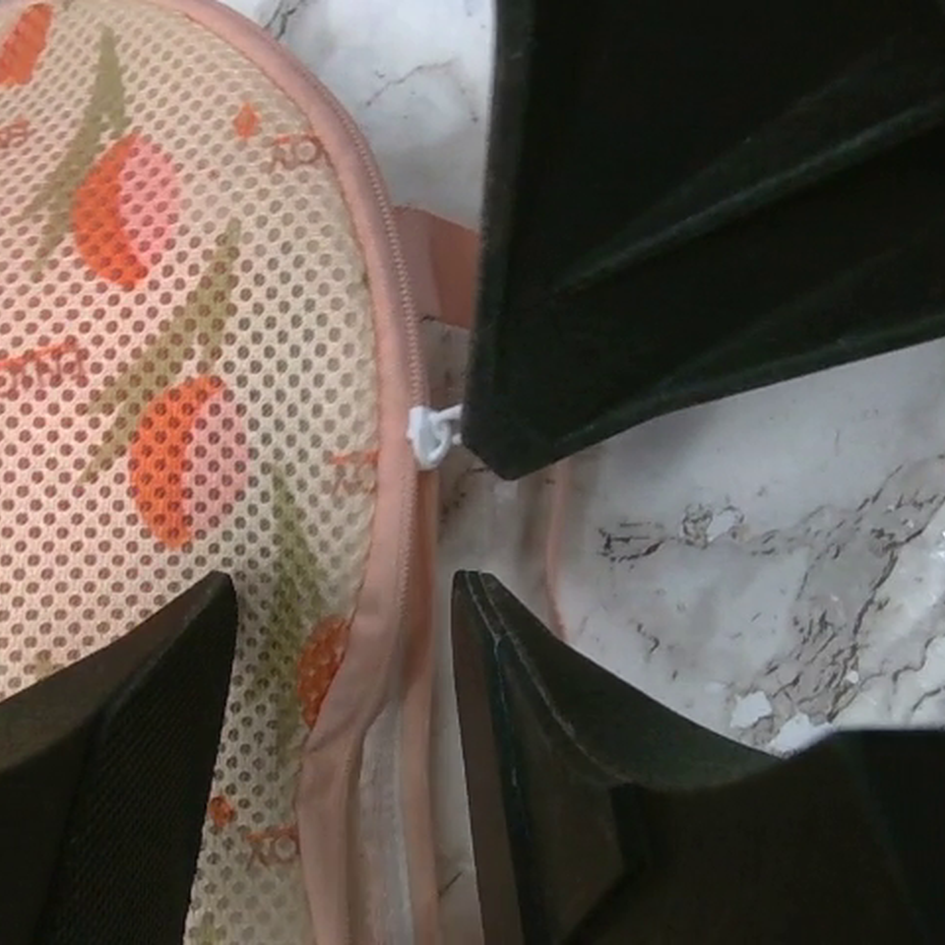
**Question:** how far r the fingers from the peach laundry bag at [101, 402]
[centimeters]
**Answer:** around 5.3 cm

